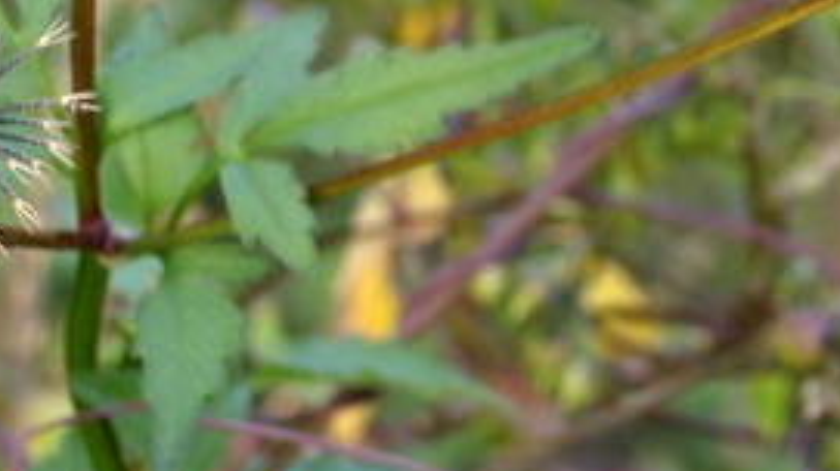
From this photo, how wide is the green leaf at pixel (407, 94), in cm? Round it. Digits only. 1
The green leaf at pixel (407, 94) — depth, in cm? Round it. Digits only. 38
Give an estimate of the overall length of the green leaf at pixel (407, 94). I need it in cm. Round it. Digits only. 4
